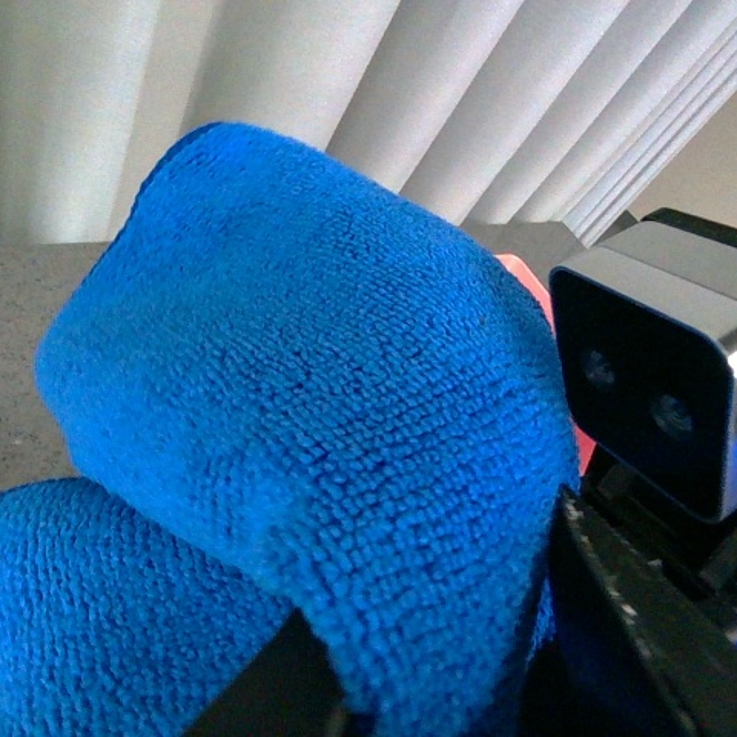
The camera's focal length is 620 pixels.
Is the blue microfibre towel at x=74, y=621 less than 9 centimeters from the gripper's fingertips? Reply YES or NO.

YES

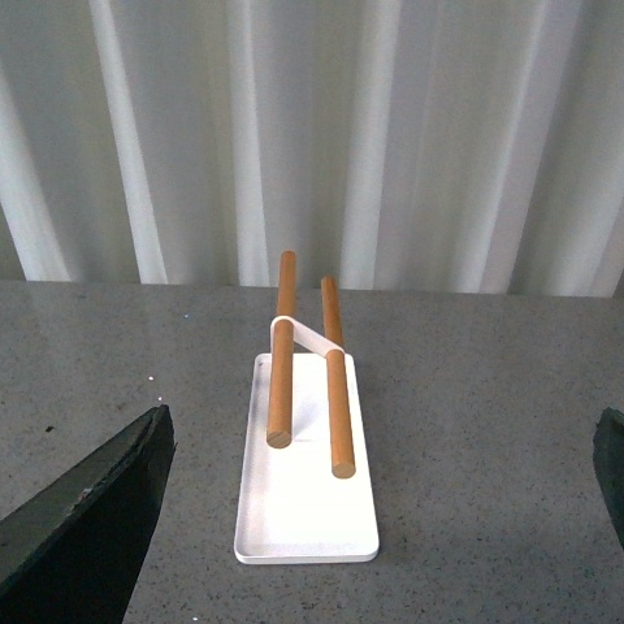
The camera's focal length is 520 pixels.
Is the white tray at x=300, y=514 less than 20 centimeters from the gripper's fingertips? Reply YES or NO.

NO

